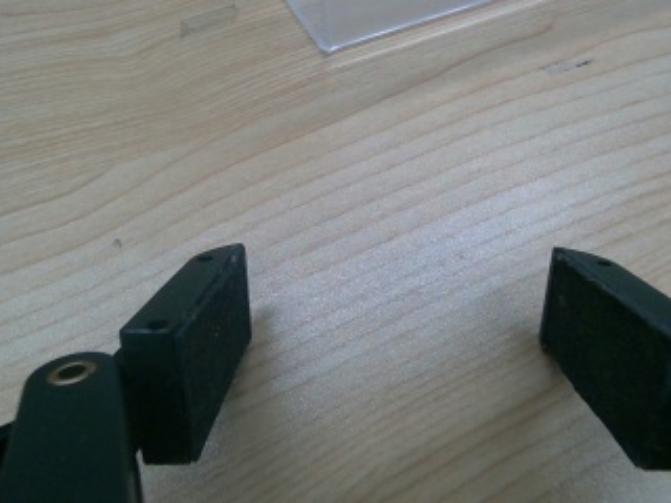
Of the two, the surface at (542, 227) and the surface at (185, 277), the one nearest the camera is the surface at (185, 277).
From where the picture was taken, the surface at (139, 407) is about 7.4 cm away.
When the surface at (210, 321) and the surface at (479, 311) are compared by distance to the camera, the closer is the surface at (210, 321).
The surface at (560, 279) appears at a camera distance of 11.0 cm.
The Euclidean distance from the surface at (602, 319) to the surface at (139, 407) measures 8.6 cm.
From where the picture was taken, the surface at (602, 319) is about 8.7 cm away.
